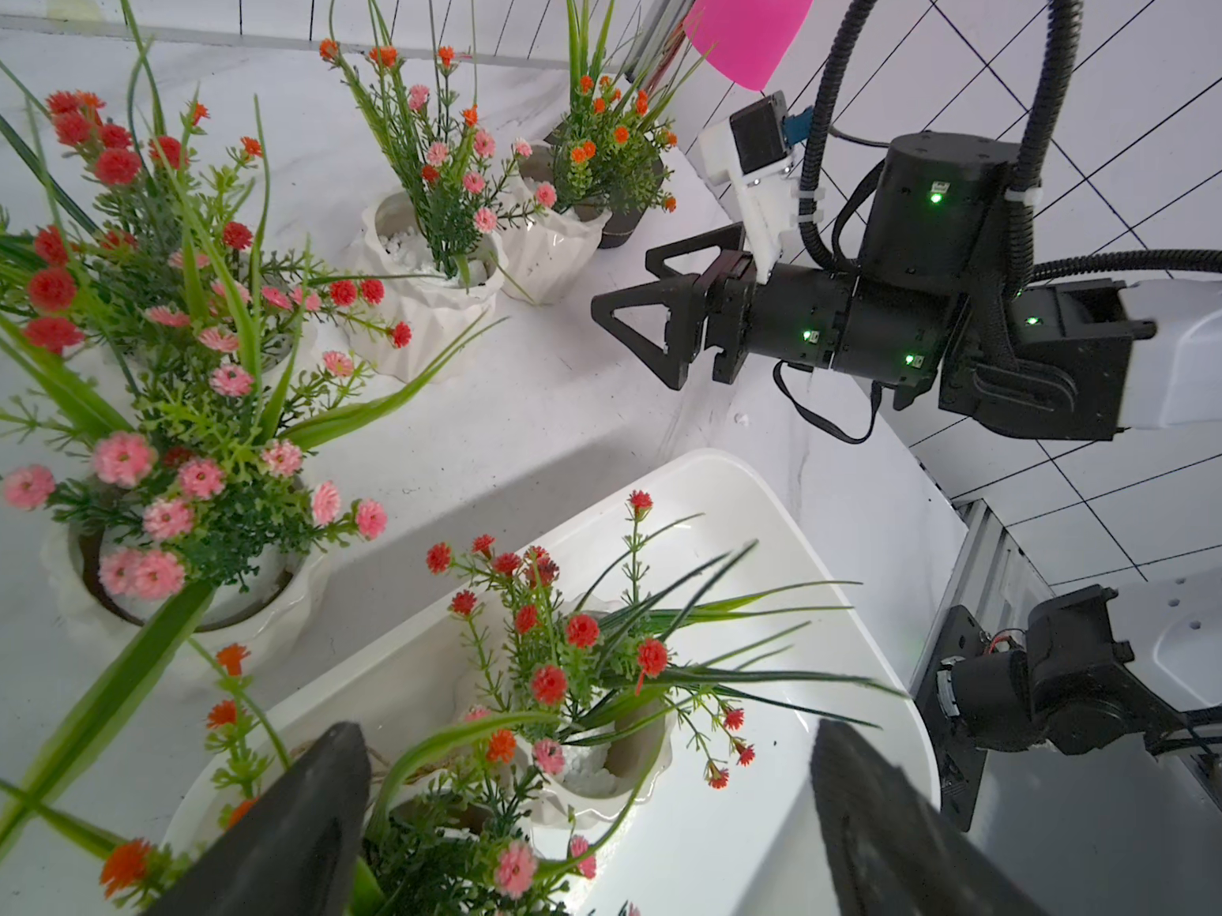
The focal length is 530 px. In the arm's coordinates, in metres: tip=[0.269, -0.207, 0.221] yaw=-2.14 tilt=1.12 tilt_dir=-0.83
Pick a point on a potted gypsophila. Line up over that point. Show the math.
Potted gypsophila: pixel (192, 516)
Going straight down, the gripper lands at: (430, 777)
Offset right in the picture ≈ -0.078 m
Offset up in the picture ≈ 0.048 m
Picture right, in the arm's axes = (cos(yaw), sin(yaw)) = (cos(-2.14), sin(-2.14)) = (-0.539, -0.842)
Picture up, in the arm's axes = (-sin(yaw), cos(yaw)) = (0.842, -0.539)
Move = offset right * picture right + offset up * picture up = -0.078 * (-0.539, -0.842) + 0.048 * (0.842, -0.539) = (0.082, 0.040) m
New position = tip + move = (0.269, -0.207) + (0.082, 0.040) = (0.351, -0.167) m
Length of the move = sqrt(0.082^2 + 0.040^2) = 0.091 m
Lined up before the move (within 0.02 m)? 0.091 >= 0.02, so no
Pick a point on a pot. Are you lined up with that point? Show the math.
Pot: pixel (439, 309)
Going straight down, the gripper lands at: (430, 777)
Offset right in the picture ≈ -0.019 m
Offset up in the picture ≈ 0.215 m
Picture right, in the arm's axes = (cos(yaw), sin(yaw)) = (cos(-2.14), sin(-2.14)) = (-0.539, -0.842)
Picture up, in the arm's axes = (-sin(yaw), cos(yaw)) = (0.842, -0.539)
Move = offset right * picture right + offset up * picture up = -0.019 * (-0.539, -0.842) + 0.215 * (0.842, -0.539) = (0.191, -0.100) m
New position = tip + move = (0.269, -0.207) + (0.191, -0.100) = (0.460, -0.307) m
Length of the move = sqrt(0.191^2 + (-0.100)^2) = 0.216 m
Lined up (within 0.02 m)? 0.216 >= 0.02, so no
